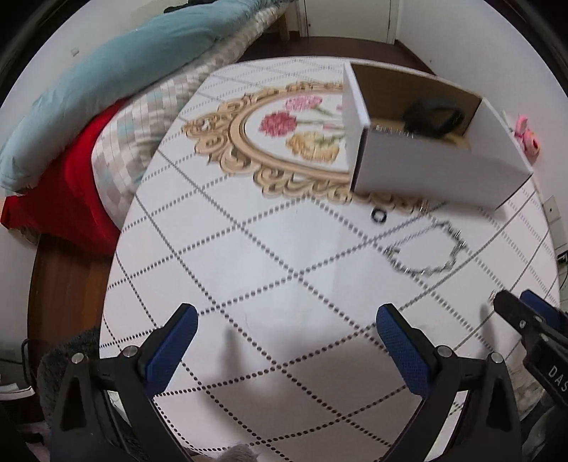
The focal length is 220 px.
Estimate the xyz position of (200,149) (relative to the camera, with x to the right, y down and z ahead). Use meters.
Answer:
(-0.098, -0.105, 0.221)

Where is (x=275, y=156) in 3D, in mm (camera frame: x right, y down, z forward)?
(-10, -82, 202)

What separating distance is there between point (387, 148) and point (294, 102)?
16.8 cm

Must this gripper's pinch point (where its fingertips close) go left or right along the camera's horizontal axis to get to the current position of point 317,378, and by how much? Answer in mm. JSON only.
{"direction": "right", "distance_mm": 22}

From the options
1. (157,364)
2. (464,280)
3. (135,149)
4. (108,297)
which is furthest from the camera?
(135,149)

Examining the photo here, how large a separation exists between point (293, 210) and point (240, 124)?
0.139 metres

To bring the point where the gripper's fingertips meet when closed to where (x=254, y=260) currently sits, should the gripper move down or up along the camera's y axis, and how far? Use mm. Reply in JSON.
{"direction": "up", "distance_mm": 20}

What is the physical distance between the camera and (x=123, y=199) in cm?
25.0

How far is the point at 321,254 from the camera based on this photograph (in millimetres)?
161

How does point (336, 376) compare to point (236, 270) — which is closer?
point (336, 376)

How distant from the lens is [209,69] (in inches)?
13.94

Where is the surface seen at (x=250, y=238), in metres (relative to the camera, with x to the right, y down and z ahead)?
(-0.028, -0.002, 0.172)

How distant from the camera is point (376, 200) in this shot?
17.3 centimetres

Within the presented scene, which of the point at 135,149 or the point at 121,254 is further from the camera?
the point at 135,149

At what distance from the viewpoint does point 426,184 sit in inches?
5.88

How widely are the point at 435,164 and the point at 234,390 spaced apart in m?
0.222

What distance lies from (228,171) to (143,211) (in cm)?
10.3

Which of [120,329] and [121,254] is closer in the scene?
[120,329]

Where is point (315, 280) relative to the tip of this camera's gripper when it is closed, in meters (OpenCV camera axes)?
(0.022, -0.006, 0.024)

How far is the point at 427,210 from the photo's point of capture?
164 mm

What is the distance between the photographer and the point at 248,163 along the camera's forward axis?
0.666 ft

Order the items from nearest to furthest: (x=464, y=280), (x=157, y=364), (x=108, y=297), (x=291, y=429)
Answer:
(x=157, y=364), (x=291, y=429), (x=464, y=280), (x=108, y=297)

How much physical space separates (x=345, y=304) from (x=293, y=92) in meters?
0.268

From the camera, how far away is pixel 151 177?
0.708ft

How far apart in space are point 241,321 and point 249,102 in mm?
263

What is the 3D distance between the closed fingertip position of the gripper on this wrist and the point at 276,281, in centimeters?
2.8

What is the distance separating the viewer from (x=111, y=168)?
23.1 cm
